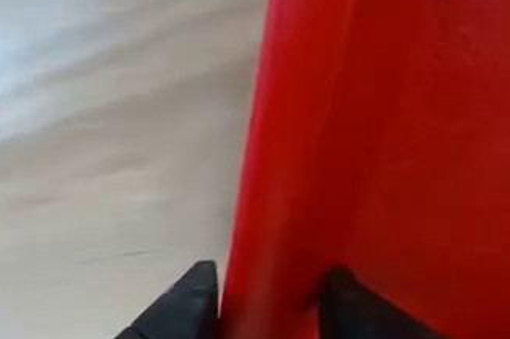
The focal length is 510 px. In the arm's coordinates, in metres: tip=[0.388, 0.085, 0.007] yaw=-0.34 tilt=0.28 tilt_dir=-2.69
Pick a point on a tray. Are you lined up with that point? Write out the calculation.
Tray: pixel (264, 325)
Going straight down, the gripper lands at: (274, 292)
Offset right in the picture ≈ -0.001 m
Offset up in the picture ≈ -0.001 m
Picture right, in the arm's axes = (cos(yaw), sin(yaw)) = (cos(-0.34), sin(-0.34)) = (0.943, -0.333)
Picture up, in the arm's axes = (-sin(yaw), cos(yaw)) = (0.333, 0.943)
Move = offset right × picture right + offset up × picture up = -0.001 × (0.943, -0.333) + (-0.001) × (0.333, 0.943) = (-0.001, -0.001) m
Goal = tip + move = (0.388, 0.085) + (-0.001, -0.001) = (0.387, 0.084) m
Distance to move = √((-0.001)² + (-0.001)²) = 0.001 m
Lined up (within 0.02 m)? 0.001 < 0.02, so yes
